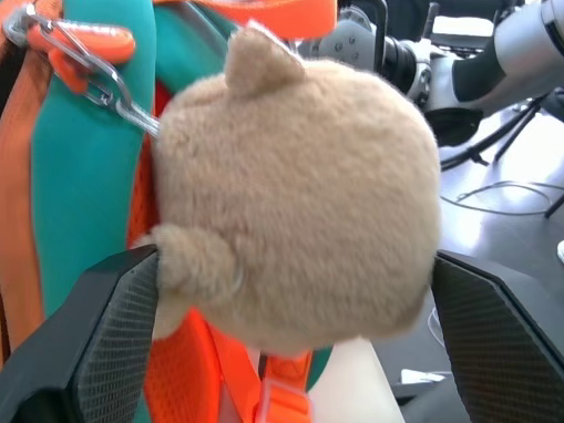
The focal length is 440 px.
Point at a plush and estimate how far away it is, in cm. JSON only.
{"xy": [296, 164], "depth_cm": 9.4}
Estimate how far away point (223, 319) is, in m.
0.102
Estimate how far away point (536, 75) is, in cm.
31.5
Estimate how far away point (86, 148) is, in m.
0.102
